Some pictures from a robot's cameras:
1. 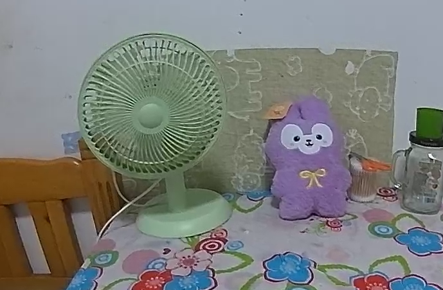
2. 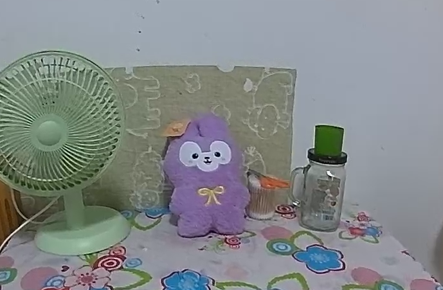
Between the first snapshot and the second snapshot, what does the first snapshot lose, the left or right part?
right

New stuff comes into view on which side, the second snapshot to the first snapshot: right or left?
left

